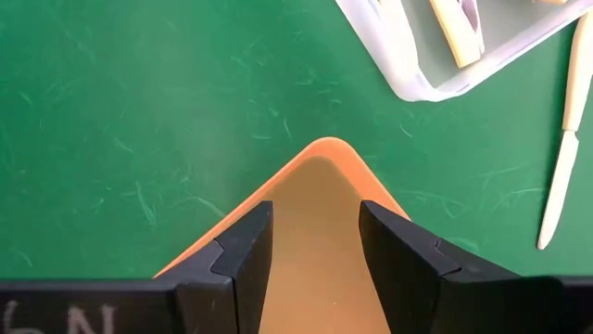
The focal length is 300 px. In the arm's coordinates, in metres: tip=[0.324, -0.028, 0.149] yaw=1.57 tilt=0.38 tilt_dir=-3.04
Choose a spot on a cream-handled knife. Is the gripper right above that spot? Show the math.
Cream-handled knife: pixel (577, 55)
Spot straight below the gripper: (314, 192)
Gap right in the picture ≈ 0.224 m
Gap up in the picture ≈ 0.119 m
Picture right, in the arm's axes = (cos(yaw), sin(yaw)) = (cos(1.57), sin(1.57)) = (0.001, 1.000)
Picture up, in the arm's axes = (-sin(yaw), cos(yaw)) = (-1.000, 0.001)
Move = gap right * picture right + gap up * picture up = 0.224 * (0.001, 1.000) + 0.119 * (-1.000, 0.001) = (-0.119, 0.224) m
Target = tip + move = (0.324, -0.028) + (-0.119, 0.224) = (0.205, 0.196) m
Length of the move = sqrt((-0.119)^2 + 0.224^2) = 0.254 m
Lined up (within 0.02 m)? 0.254 >= 0.02, so no
